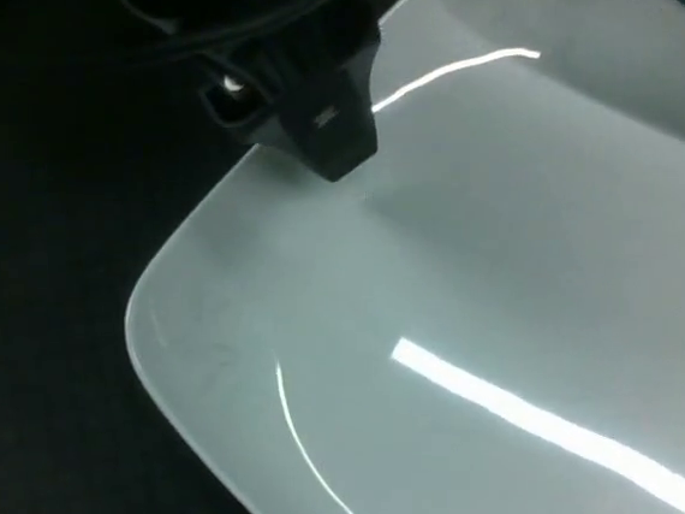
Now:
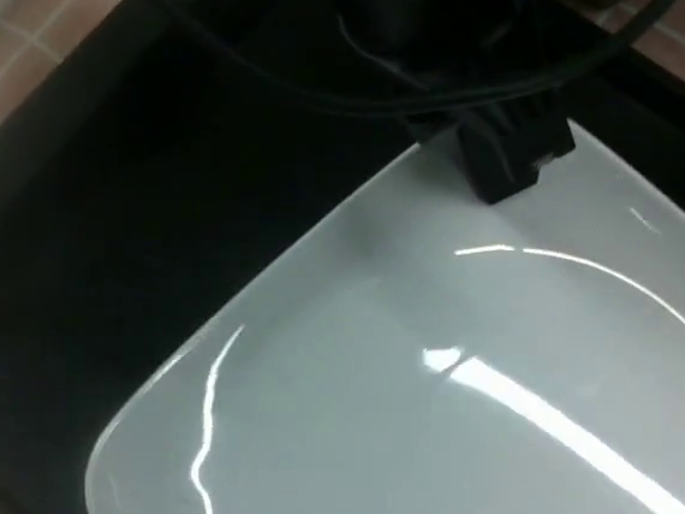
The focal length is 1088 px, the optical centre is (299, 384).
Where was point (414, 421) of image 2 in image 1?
[282, 330]
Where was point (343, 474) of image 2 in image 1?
[215, 393]
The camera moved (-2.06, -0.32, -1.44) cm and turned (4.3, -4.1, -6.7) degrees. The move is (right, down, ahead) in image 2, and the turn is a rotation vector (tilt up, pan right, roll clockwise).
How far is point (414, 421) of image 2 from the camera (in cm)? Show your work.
Match in image 1: (282, 330)
Lens distortion: small
With the camera's turn undone = (282, 330) rotated by (-4.3, 4.1, 6.7) degrees = (361, 414)
Disparity in x = 361 − 414 = -53 px
Pixels from centre = 361 − 299 = 62 px
Depth = (focal length × move right − pixels from centre × move ahead) ÷ disparity = (1088 × (-2.06) − 62 × (-1.44)) ÷ (-53) = (-2241.28 − (-89.28)) ÷ (-53) = -2152 ÷ (-53) = 40.6 cm
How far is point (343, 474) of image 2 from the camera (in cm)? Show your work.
Match in image 1: (215, 393)
Lens distortion: small
With the camera's turn undone = (215, 393) rotated by (-4.3, 4.1, 6.7) degrees = (287, 469)
Disparity in x = 287 − 343 = -56 px
Pixels from centre = 287 − 299 = -12 px
Depth = (focal length × move right − pixels from centre × move ahead) ÷ disparity = (1088 × (-2.06) − (-12) × (-1.44)) ÷ (-56) = (-2241.28 − 17.28) ÷ (-56) = -2258.56 ÷ (-56) = 40.3 cm
